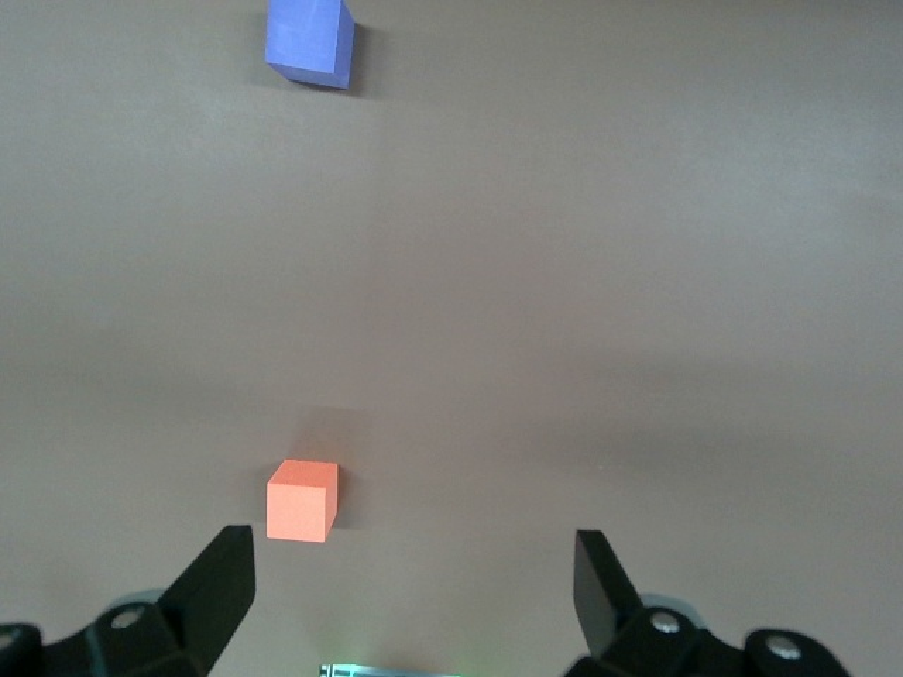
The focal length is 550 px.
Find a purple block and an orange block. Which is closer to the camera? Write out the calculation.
Purple block: pixel (309, 41), depth ~ 45.9 cm
Orange block: pixel (304, 501), depth ~ 55.9 cm
Comparison: 45.9 < 55.9
Closer to the camera: purple block
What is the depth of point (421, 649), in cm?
66.8
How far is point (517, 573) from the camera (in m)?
0.643
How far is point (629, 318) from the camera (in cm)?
57.4
